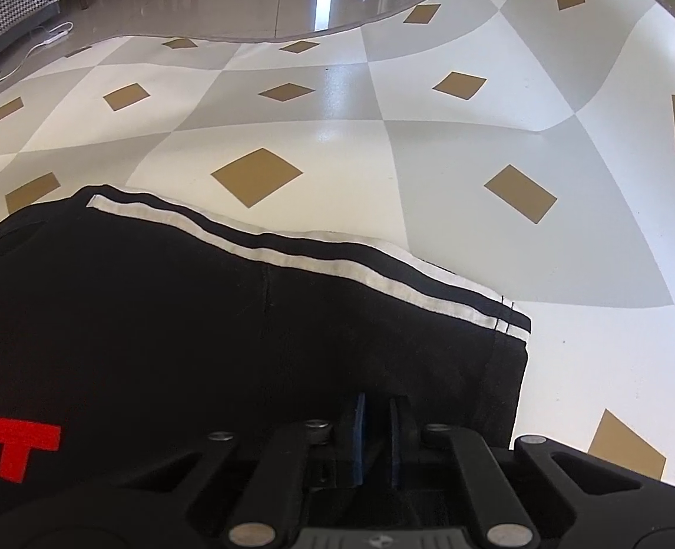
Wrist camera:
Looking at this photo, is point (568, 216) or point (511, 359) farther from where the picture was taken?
Point (568, 216).
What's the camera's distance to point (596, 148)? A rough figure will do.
0.30 metres.
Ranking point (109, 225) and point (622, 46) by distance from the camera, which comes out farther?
Point (622, 46).
